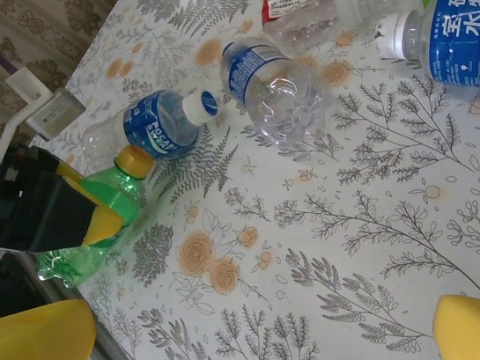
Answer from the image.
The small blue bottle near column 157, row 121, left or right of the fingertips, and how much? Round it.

10 centimeters to the left

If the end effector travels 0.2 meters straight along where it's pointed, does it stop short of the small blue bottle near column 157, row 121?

yep

